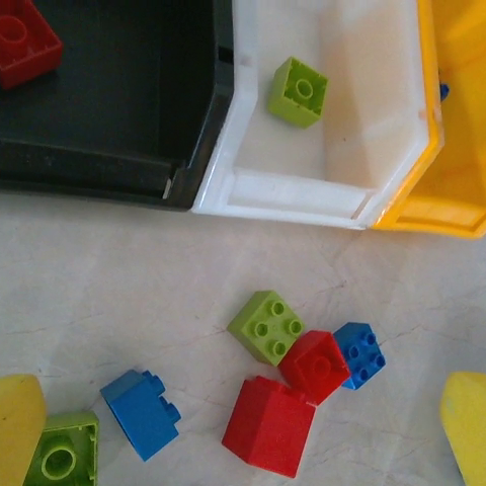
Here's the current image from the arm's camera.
**With one ping from a sonar on the camera, would it pick up the echo off the green lego at column 299, row 90 before the one off the red lego at column 6, row 37?**
no

**Would pulling the red lego at column 6, row 37 toward the green lego at column 299, row 90 mean dragging it to the right in the image?**
yes

**Printed on a clear overhead transparency and flipped over, which side of the green lego at column 299, row 90 would the red lego at column 6, row 37 show up on, right or left?**
right

**Would the black bin at column 123, row 101 have to move rightward in the picture to reach its centre?**
yes

